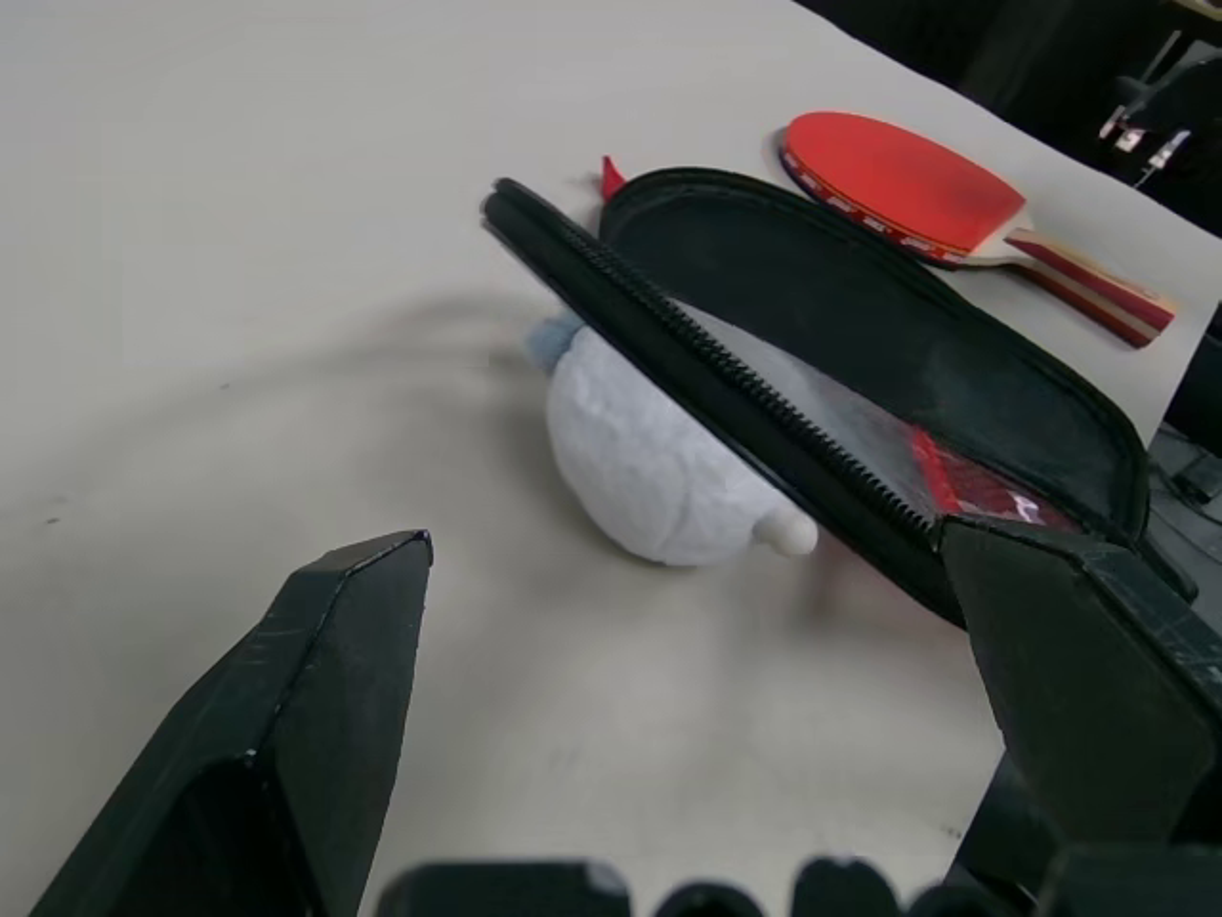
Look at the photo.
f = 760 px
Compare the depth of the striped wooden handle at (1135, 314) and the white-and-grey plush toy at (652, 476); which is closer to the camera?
The white-and-grey plush toy

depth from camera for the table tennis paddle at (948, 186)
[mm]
Around 447 mm

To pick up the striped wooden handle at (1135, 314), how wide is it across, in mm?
Around 25 mm

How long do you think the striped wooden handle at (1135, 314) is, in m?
Around 0.08 m

